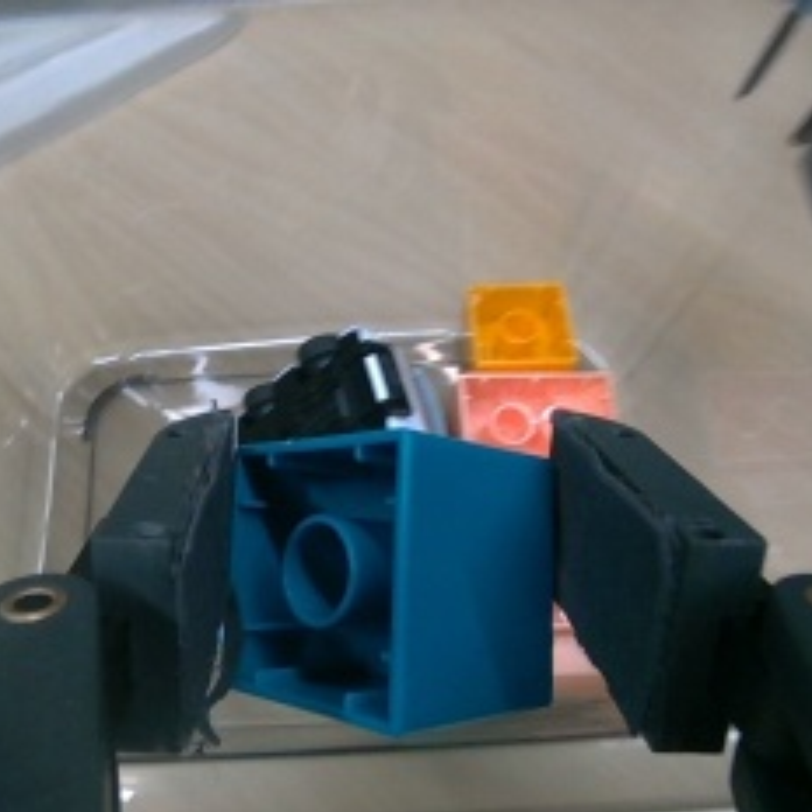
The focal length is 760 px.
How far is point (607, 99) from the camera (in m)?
0.322
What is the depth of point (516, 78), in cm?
32.8
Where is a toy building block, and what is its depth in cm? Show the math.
Location: (523, 330)
Opposite edges: (470, 327), (572, 327)
Size in the image = 572 - 470 = 102 px
True size ~ 3.2 cm
Distance from the camera = focal length * true size / size in the image = 760 * 3.2 / 102 = 23.8 cm
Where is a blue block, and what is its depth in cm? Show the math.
Location: (393, 530)
Opposite edges: (392, 432), (392, 733)
Size in the image = 733 - 432 = 301 px
True size ~ 3.3 cm
Distance from the camera = focal length * true size / size in the image = 760 * 3.3 / 301 = 8.3 cm
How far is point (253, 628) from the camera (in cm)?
9.8
